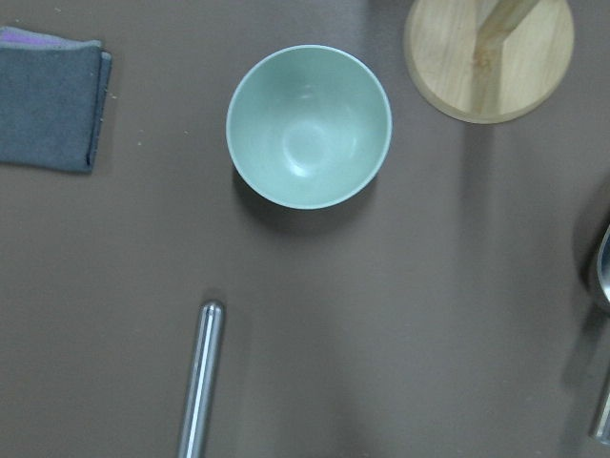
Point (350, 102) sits 15.4 inches from the camera.
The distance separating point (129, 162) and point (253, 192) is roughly 4.9 inches.
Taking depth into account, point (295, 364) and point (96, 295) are 8.0 inches apart.
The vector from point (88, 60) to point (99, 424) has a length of 13.7 inches.
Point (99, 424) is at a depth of 16.7 inches.
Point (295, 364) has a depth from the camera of 16.3 inches.
